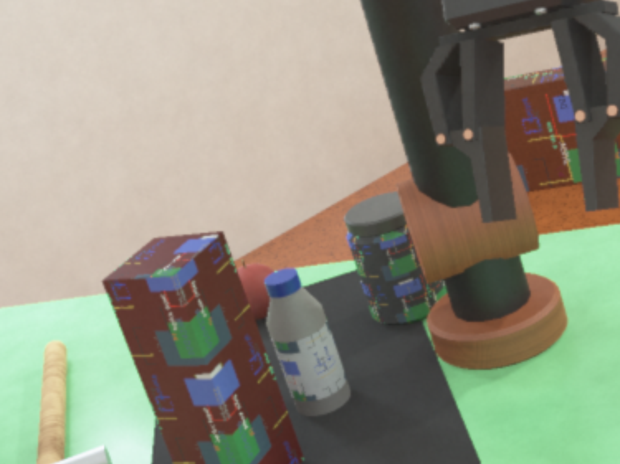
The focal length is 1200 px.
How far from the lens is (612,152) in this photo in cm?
54.3

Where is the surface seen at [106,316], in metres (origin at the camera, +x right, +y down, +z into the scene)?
(-0.241, 0.100, 1.424)

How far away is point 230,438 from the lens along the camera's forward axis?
91.5cm

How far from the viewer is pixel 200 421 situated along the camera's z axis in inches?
36.28

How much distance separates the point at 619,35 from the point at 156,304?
468 mm

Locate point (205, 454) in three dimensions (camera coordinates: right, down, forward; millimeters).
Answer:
(-81, 172, 936)

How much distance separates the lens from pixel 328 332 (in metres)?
1.04

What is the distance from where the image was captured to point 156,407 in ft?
3.08

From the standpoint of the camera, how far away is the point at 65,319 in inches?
57.32

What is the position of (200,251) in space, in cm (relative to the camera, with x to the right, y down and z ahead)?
(-8.2, 1.5, 89.6)

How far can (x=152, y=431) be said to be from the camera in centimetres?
111.9

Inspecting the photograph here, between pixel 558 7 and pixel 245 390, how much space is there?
0.48 m

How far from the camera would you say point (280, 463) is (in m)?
0.96

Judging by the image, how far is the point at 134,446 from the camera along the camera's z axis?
1.10m
